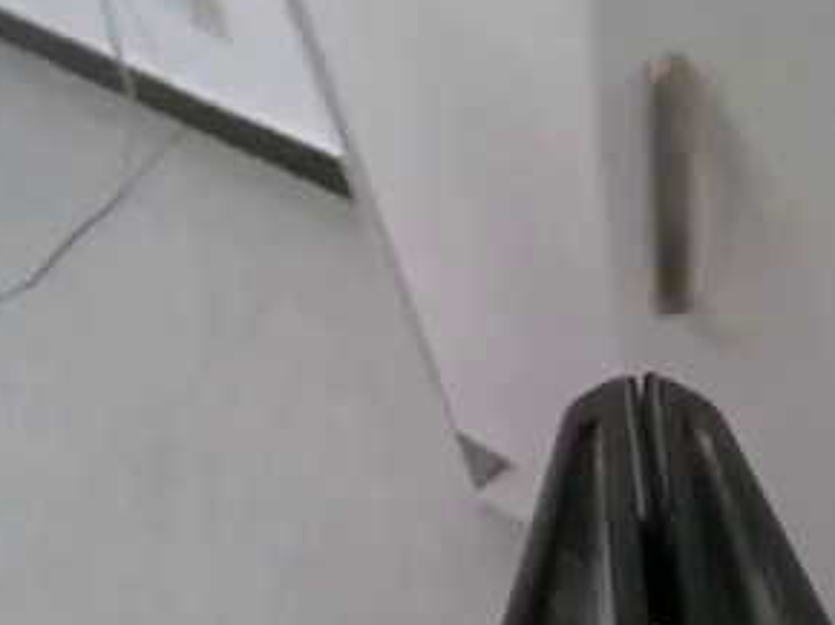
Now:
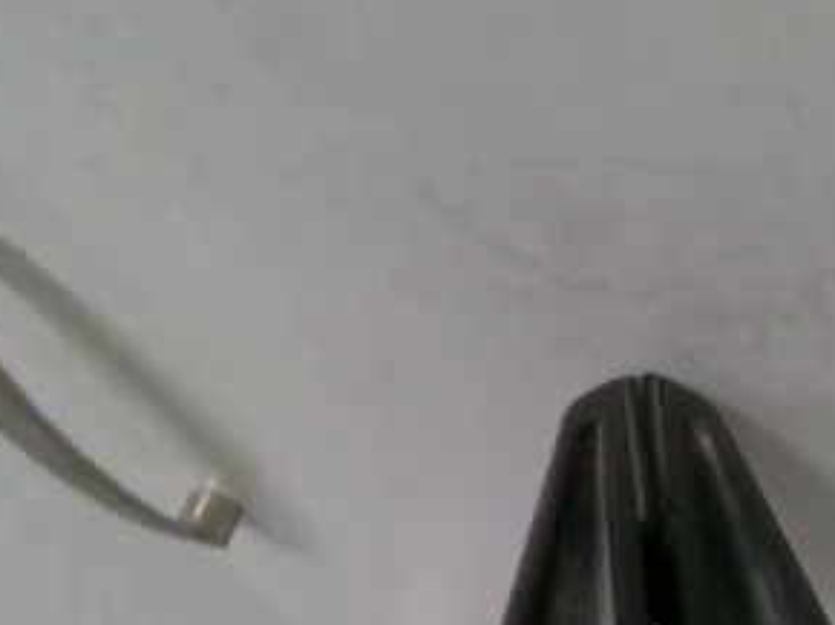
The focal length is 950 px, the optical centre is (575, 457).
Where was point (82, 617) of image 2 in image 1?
[282, 466]
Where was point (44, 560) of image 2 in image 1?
[250, 419]
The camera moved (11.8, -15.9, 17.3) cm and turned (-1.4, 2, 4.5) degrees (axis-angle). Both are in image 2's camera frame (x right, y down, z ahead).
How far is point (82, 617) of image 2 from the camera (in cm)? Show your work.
In image 1: (282, 466)
Lens distortion: small
Without the rotation = (282, 466) rotated by (1.4, -2, -4.5) degrees = (246, 467)
Disparity in x = 246 - 82 = 164 px
Pixels from centre = 246 - 575 = -329 px
Depth = (focal length * move right - pixels from centre * move ahead) / disparity = (950 * 11.8 - (-329) * 17.3) / 164 = (11210 - (-5691.7)) / 164 = 16901.7 / 164 = 103.1 cm
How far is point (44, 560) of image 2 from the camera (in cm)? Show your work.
In image 1: (250, 419)
Lens distortion: small
Without the rotation = (250, 419) rotated by (1.4, -2, -4.5) degrees = (209, 422)
Disparity in x = 209 - 44 = 165 px
Pixels from centre = 209 - 575 = -366 px
Depth = (focal length * move right - pixels from centre * move ahead) / disparity = (950 * 11.8 - (-366) * 17.3) / 165 = (11210 - (-6331.8)) / 165 = 17541.8 / 165 = 106.3 cm
